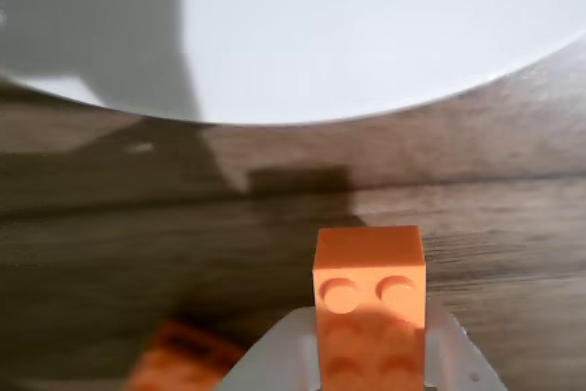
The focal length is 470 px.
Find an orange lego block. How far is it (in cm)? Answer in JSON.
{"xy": [370, 268], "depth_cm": 8.5}
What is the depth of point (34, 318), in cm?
11.9
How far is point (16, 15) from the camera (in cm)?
7.9
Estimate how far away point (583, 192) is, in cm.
11.2
